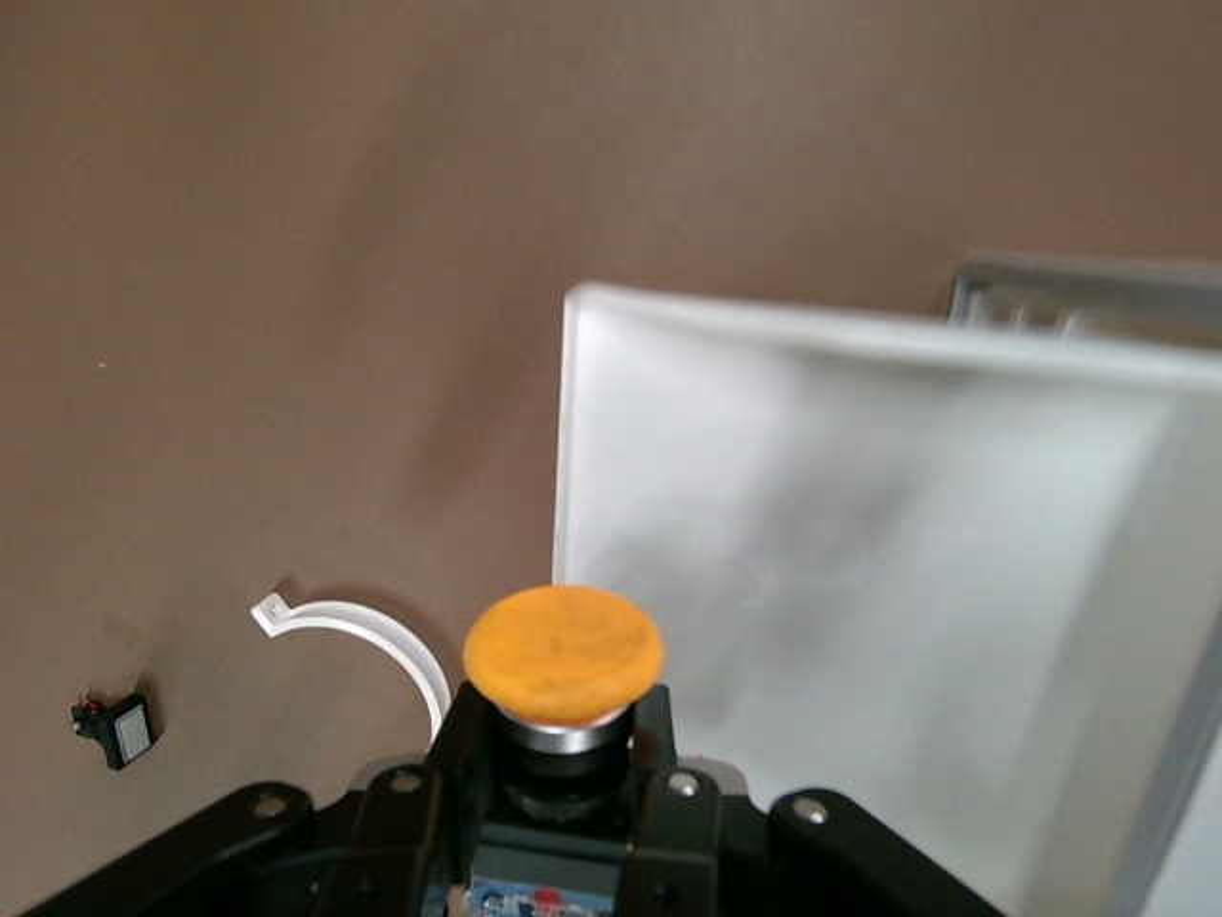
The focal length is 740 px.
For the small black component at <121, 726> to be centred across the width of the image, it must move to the right.
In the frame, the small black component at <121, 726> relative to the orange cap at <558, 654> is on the left.
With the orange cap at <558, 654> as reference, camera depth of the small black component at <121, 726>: farther.
